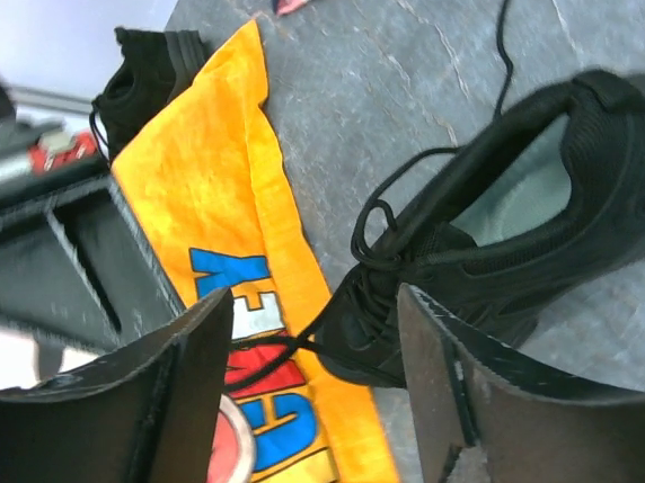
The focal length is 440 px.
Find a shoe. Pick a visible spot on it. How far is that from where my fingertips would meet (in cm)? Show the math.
Where the fingertips would meet: pixel (316, 296), depth ≈ 14.9 cm
Shoe: pixel (162, 62), depth ≈ 52.6 cm
Ahead = object depth - fingertip depth = 52.6 - 14.9 = 37.7 cm
Right of the fingertips ≈ -18.8 cm
Down from the fingertips ≈ -23.4 cm
Total distance = √(ahead² + right² + down²) = √(37.7² + (-18.8)² + (-23.4)²) = 48.2 cm
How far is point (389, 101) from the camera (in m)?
0.365
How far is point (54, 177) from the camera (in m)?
0.141
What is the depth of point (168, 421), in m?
0.081
